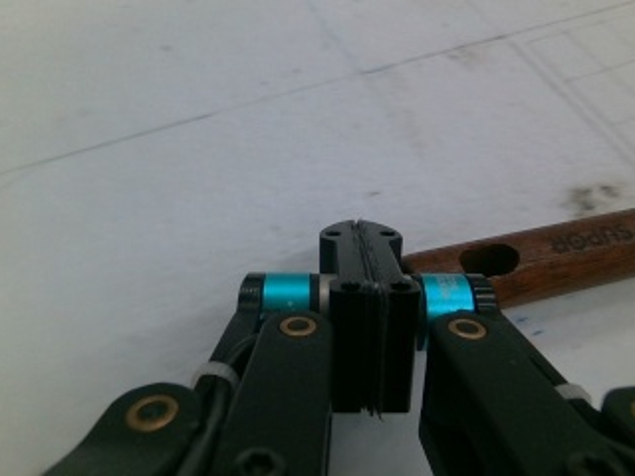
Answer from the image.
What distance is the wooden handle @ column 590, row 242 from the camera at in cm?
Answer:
Approx. 9.8 centimetres.
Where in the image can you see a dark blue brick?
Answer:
Can't see any dark blue brick.
